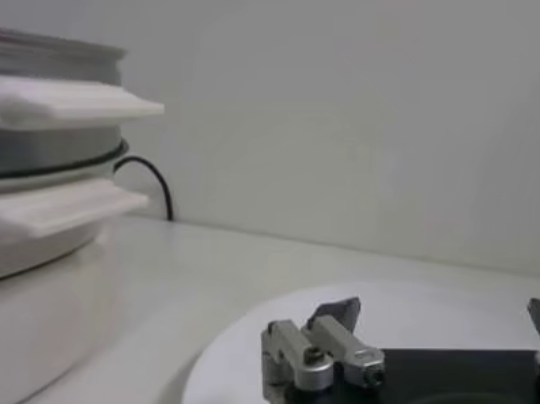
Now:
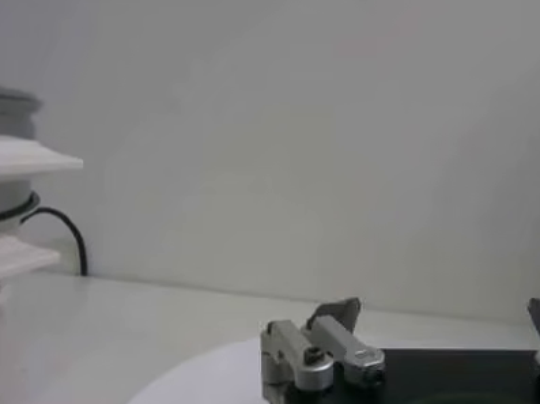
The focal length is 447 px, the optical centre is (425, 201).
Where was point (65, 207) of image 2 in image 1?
[152, 155]
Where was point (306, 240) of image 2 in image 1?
[373, 191]
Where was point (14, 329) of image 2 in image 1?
[114, 267]
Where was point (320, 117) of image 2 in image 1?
[387, 65]
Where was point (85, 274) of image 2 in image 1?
[171, 219]
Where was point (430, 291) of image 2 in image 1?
[497, 247]
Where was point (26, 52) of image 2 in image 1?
[110, 5]
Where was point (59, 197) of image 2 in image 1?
[146, 143]
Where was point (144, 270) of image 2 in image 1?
[222, 217]
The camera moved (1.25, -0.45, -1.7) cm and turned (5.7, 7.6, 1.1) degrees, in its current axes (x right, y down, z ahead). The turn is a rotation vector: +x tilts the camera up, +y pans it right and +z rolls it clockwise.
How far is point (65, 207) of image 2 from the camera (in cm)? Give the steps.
Match in image 1: (152, 155)
Lens distortion: small
Corrected for the turn = (152, 155) rotated by (-5.7, -7.6, -1.1) degrees = (64, 204)
Parallax in y = 204 - 207 = -3 px, too small to triangulate
Depth by eye ≈ 55.6 cm
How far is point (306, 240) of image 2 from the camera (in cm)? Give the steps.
Match in image 1: (373, 191)
Lens distortion: small
Corrected for the turn = (373, 191) rotated by (-5.7, -7.6, -1.1) degrees = (312, 238)
Parallax in x = 312 - 306 = 6 px, too small to triangulate
Depth by eye ≈ 59.7 cm
